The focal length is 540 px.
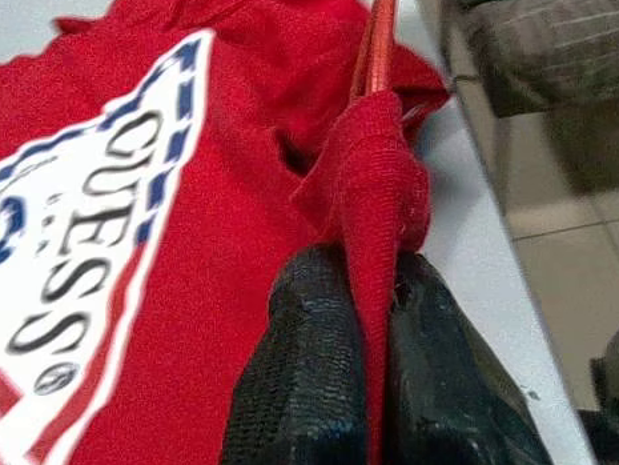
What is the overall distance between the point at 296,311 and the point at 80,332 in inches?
7.89

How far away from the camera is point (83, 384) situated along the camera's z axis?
0.220 metres

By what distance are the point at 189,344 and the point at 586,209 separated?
3.308ft

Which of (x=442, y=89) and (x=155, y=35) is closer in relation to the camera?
(x=442, y=89)

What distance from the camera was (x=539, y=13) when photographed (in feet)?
2.477

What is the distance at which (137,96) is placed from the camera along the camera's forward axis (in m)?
0.311

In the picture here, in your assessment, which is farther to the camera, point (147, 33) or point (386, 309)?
point (147, 33)

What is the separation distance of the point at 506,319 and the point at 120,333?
0.159 m

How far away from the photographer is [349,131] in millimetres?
82

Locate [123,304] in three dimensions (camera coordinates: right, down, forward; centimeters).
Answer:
(-8.1, 3.1, 23.7)

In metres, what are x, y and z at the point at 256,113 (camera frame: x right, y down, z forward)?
(-0.028, -0.061, 0.278)

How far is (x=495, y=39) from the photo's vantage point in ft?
2.478

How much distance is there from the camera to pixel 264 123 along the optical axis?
275 millimetres

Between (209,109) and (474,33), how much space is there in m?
0.651

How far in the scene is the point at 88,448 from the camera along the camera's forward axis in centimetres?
20.0

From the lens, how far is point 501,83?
0.790 meters

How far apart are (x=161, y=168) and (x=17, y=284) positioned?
0.088m

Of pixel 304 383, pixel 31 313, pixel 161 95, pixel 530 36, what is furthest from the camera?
pixel 530 36

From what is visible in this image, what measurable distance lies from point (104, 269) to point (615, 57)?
0.770m

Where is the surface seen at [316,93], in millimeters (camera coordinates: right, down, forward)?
(3, -73, 287)

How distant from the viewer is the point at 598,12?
0.733m

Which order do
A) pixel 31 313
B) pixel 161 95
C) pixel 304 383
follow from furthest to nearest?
pixel 161 95 → pixel 31 313 → pixel 304 383

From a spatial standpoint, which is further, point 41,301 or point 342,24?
point 342,24
